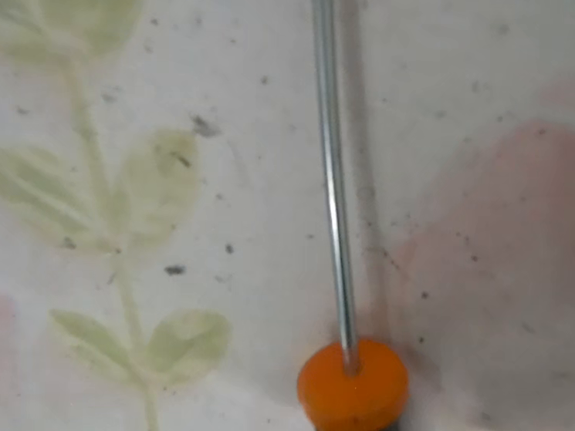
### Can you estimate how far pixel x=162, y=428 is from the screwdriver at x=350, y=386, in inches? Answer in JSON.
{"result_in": 2}

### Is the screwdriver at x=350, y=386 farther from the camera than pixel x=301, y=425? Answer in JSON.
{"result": false}

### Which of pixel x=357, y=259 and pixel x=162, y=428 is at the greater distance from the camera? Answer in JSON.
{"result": "pixel x=162, y=428"}

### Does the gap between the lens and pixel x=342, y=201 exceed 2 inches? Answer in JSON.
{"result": true}

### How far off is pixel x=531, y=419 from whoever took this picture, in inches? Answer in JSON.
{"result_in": 4}

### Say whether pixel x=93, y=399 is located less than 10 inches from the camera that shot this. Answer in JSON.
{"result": true}

